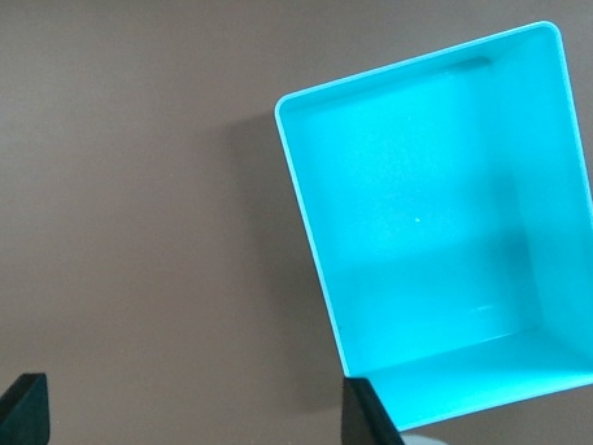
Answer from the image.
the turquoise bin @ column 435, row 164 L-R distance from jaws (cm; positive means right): 22.5
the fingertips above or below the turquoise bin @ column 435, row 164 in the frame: below
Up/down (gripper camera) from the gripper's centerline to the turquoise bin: up
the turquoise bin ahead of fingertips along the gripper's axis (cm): 36.5
